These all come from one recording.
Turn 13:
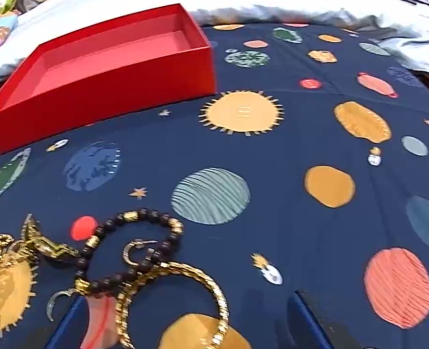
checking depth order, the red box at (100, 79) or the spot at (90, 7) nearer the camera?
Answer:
The red box at (100, 79).
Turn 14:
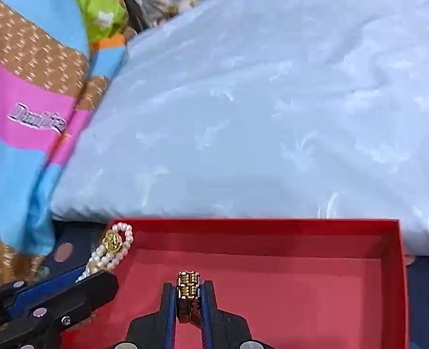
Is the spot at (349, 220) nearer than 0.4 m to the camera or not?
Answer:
Yes.
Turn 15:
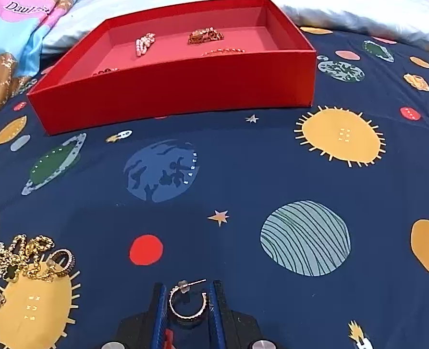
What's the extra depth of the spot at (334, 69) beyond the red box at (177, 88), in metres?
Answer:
0.062 m.
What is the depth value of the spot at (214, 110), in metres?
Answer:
0.238 m.
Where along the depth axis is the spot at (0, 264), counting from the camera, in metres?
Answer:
0.155 m.
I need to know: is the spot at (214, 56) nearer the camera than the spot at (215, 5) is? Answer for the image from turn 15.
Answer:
Yes.
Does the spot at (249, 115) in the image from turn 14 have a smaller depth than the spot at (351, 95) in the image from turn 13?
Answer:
No.
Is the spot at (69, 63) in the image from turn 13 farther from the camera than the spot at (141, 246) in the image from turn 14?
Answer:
Yes.
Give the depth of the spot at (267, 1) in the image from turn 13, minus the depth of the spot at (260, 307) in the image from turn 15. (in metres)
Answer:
0.313 m.
